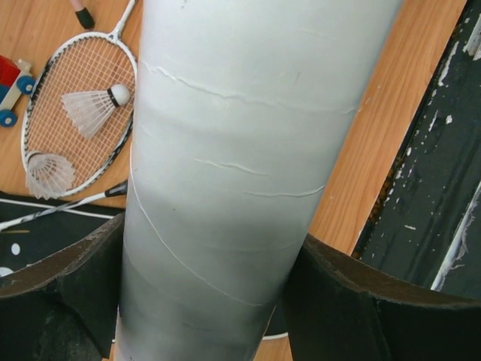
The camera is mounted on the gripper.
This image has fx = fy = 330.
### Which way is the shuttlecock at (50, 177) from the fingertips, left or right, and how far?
Looks like 21.0 cm to the left.

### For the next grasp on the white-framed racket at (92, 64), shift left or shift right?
Left, that's it.

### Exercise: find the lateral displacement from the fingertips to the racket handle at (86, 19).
Around 17.0 cm to the left.

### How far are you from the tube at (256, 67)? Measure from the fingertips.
Estimated at 9.1 cm.

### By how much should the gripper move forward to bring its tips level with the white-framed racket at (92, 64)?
It's 34.2 cm.

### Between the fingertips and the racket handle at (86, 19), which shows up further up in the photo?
In the photo, the racket handle at (86, 19) appears further up.

